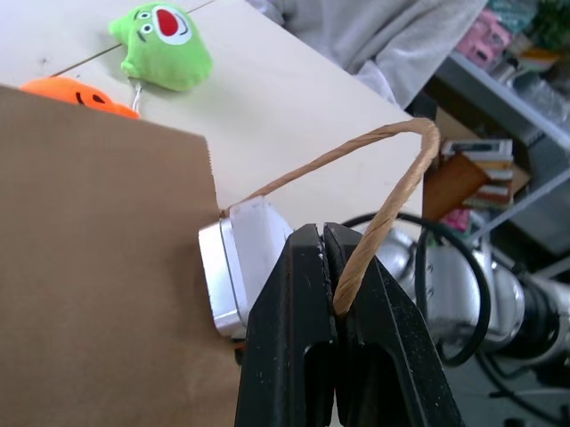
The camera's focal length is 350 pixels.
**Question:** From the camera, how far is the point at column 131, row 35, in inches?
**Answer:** 13.0 in

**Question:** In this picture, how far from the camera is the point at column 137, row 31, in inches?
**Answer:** 12.9 in

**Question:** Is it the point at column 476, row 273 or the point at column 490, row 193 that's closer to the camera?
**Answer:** the point at column 476, row 273

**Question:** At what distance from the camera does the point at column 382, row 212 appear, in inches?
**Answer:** 2.7 in

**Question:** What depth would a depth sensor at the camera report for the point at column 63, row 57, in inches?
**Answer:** 12.5 in

